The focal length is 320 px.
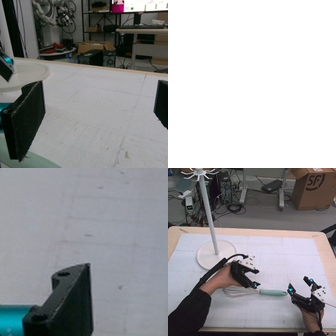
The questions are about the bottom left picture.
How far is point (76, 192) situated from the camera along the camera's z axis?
0.239m

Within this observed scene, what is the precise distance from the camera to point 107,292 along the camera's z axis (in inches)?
7.59

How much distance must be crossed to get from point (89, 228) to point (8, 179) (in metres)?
0.080

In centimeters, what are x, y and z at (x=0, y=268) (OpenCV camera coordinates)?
(-5.1, 1.1, 21.5)

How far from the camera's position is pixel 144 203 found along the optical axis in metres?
0.224

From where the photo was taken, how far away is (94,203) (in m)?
0.231

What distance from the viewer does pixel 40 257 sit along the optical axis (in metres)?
0.214

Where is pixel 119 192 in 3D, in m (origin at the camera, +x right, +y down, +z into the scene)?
(0.026, -0.042, 0.233)

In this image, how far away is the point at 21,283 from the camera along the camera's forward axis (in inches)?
8.12

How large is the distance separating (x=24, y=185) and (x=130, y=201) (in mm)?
80

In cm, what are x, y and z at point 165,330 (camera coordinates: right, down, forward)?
(4.6, 4.4, 17.4)

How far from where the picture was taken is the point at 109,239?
21.2 cm

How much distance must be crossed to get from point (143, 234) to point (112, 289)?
0.146ft

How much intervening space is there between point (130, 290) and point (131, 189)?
0.080 meters

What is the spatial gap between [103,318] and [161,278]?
4.2 cm

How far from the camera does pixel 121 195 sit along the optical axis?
0.231 metres

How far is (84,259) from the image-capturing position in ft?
0.680
